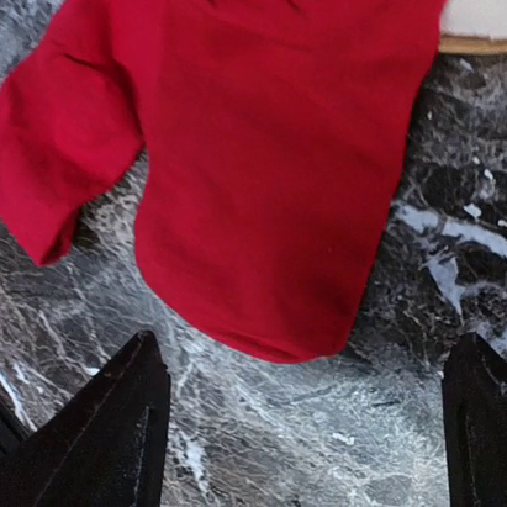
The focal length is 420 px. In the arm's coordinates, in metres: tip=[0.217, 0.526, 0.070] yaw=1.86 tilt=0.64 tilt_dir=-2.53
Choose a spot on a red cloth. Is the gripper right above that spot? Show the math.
Red cloth: pixel (259, 47)
Where the gripper would land: (344, 308)
Gap right in the image ≈ -0.020 m
Gap up in the image ≈ 0.075 m
Image right, in the arm's axes = (cos(yaw), sin(yaw)) = (cos(1.86), sin(1.86)) = (-0.285, 0.958)
Image up, in the arm's axes = (-sin(yaw), cos(yaw)) = (-0.958, -0.285)
Move = gap right × image right + gap up × image up = -0.020 × (-0.285, 0.958) + 0.075 × (-0.958, -0.285) = (-0.066, -0.041) m
Target = tip + move = (0.217, 0.526) + (-0.066, -0.041) = (0.151, 0.485) m
Distance to move = √((-0.066)² + (-0.041)²) = 0.078 m
Lined up (within 0.02 m)? 0.078 ≥ 0.02, so no
